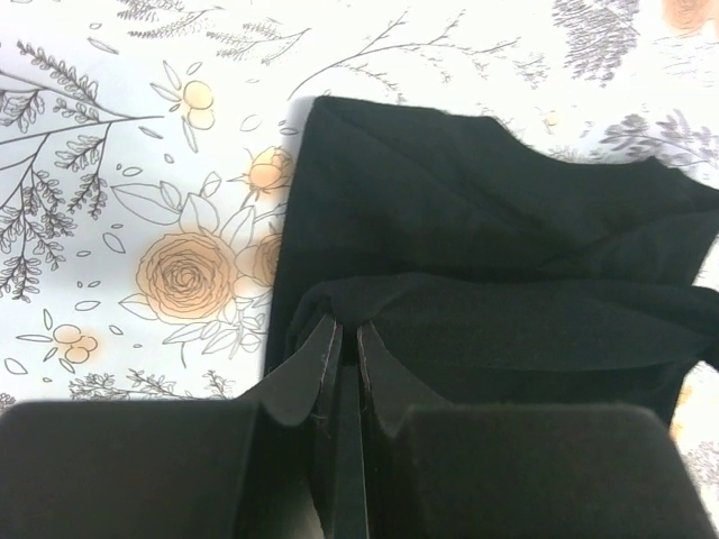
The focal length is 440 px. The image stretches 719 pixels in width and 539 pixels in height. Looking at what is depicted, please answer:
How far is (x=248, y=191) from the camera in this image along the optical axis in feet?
0.592

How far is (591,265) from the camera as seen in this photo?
242 millimetres

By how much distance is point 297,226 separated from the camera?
0.190m

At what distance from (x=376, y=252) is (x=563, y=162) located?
0.112 metres

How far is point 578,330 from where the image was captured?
233 millimetres

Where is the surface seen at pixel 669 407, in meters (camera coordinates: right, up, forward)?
(0.211, -0.089, 0.289)

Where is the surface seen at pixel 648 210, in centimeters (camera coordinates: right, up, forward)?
(17.0, 3.6, 24.8)

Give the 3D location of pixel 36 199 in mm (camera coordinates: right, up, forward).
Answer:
(-112, 27, 155)

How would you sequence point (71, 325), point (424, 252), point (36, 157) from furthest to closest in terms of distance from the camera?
point (424, 252) > point (71, 325) > point (36, 157)

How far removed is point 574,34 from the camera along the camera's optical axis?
210mm

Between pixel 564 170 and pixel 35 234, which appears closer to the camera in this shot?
pixel 35 234

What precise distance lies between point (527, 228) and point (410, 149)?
8.0 cm

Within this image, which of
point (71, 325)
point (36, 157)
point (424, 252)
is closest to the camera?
point (36, 157)

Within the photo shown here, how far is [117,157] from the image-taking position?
0.160m

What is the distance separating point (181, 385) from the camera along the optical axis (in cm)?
19.7

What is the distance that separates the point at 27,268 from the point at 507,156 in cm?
21.1

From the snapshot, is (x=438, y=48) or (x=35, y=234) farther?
(x=438, y=48)

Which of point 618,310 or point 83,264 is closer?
point 83,264

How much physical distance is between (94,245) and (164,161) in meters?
0.042

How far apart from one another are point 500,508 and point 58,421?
0.032 m

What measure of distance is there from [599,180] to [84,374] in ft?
0.879

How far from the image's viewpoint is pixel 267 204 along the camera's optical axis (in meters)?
0.185

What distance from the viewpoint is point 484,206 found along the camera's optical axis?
219 millimetres
